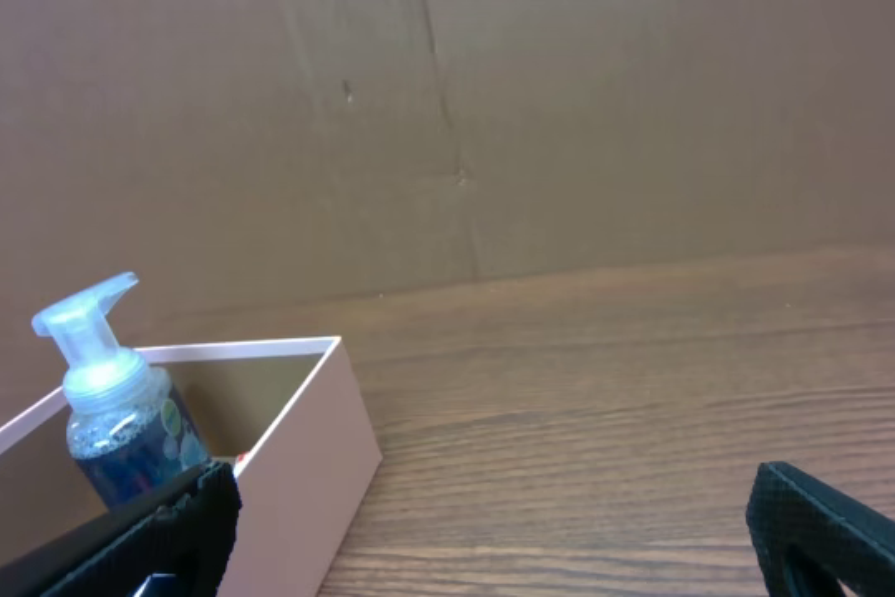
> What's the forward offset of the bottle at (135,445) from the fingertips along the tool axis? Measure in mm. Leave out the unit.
167
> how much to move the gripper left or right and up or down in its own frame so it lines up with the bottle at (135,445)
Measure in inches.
7.9 to the left; 5.2 down
